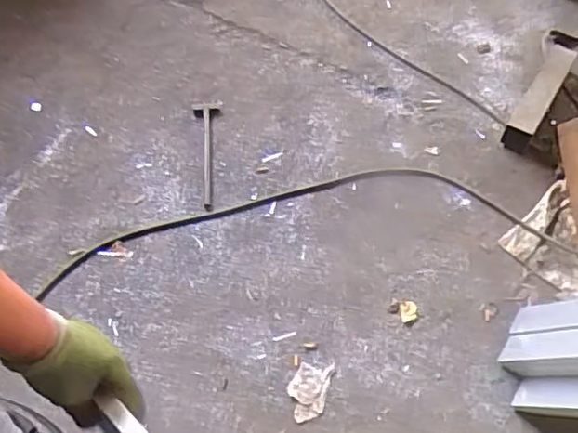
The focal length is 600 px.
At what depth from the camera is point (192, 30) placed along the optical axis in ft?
7.046

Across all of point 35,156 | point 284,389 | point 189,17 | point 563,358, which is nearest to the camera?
point 563,358

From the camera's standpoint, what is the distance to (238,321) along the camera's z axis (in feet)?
5.111

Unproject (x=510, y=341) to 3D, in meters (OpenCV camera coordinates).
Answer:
(0.539, 0.304, 1.453)

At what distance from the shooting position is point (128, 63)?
82.74 inches

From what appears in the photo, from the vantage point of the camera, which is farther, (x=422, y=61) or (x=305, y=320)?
(x=422, y=61)

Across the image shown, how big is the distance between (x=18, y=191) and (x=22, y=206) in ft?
0.196

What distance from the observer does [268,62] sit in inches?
78.24

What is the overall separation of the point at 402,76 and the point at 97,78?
3.433 feet

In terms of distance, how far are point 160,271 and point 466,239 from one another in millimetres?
846

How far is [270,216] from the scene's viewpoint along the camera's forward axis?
1.712 metres

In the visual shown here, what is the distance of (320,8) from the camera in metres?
2.068

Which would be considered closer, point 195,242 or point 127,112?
point 195,242

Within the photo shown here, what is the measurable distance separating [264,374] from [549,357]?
26.03 inches

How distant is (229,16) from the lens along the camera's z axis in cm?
211.0

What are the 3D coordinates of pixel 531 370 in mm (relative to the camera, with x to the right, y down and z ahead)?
(552, 351, 1363)

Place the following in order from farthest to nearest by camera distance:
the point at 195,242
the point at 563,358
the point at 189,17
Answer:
the point at 189,17
the point at 195,242
the point at 563,358

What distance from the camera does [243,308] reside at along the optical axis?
1.577m

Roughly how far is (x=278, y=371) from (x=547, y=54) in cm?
130.2

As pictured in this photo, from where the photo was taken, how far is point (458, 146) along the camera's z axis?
5.804 ft

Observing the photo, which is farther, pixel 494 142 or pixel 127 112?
pixel 127 112

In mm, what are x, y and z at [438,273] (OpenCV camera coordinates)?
(392, 150, 1573)

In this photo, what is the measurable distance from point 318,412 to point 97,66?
4.617 ft
